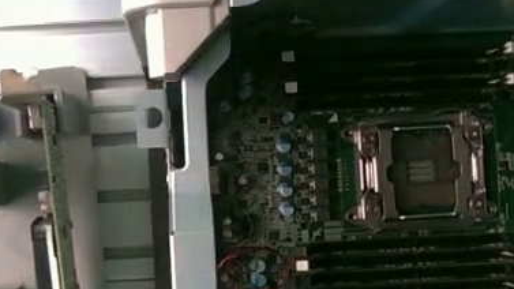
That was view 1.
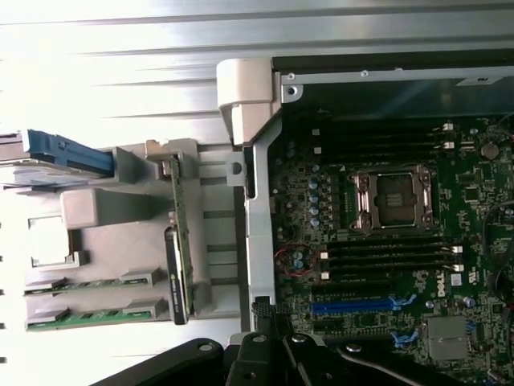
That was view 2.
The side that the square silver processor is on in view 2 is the right.
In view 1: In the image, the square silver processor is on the right.
